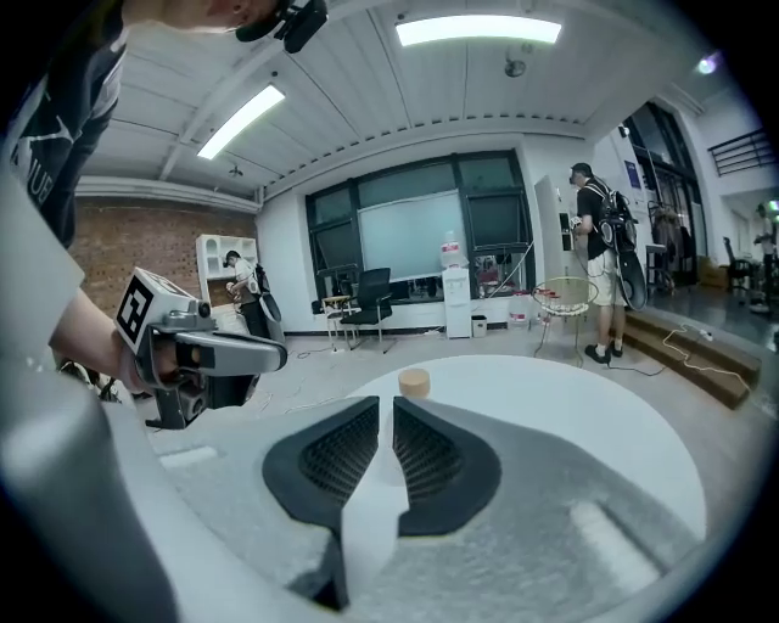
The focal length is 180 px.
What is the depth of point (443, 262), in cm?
213.5
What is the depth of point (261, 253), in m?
3.142
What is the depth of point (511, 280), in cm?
238.5
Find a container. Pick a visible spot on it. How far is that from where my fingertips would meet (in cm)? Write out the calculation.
Where the fingertips would meet: at (374, 393), depth ≈ 10.7 cm
Container: at (414, 382), depth ≈ 15.8 cm
Ahead = object depth − fingertip depth = 15.8 − 10.7 = 5.1 cm
Right of the fingertips ≈ 3.2 cm
Down from the fingertips ≈ 1.5 cm
Distance = √(ahead² + right² + down²) = √(5.1² + 3.2² + 1.5²) = 6.2 cm
